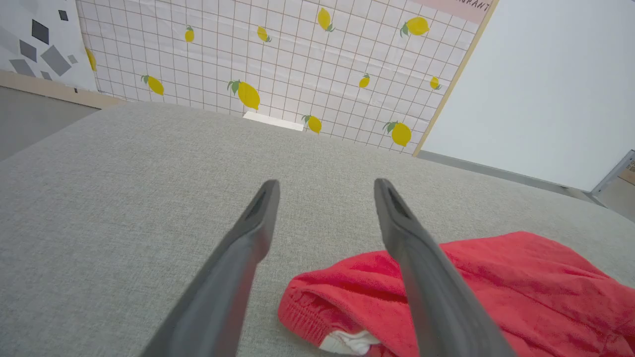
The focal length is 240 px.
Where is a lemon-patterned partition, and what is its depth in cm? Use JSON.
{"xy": [297, 59], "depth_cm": 81.3}
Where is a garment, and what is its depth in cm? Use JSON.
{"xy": [521, 277], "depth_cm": 20.9}
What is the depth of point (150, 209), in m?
0.223
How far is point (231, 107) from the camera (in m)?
0.923
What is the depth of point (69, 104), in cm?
95.3
